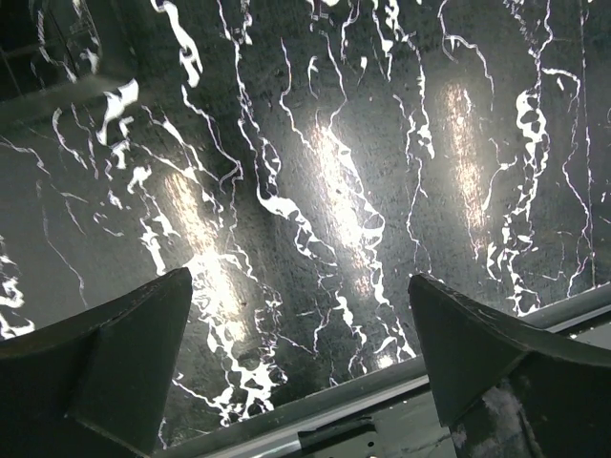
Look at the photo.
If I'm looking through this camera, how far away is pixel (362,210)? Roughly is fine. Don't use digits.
Twelve inches
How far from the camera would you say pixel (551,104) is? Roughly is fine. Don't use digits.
Twelve inches
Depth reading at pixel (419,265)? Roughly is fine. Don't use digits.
Thirteen inches
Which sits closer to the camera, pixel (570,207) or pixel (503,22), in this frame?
Pixel (503,22)
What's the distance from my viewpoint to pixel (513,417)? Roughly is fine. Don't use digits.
Three inches
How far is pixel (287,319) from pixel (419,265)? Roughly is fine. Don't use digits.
Five inches
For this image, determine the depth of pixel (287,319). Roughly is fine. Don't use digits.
Twelve inches
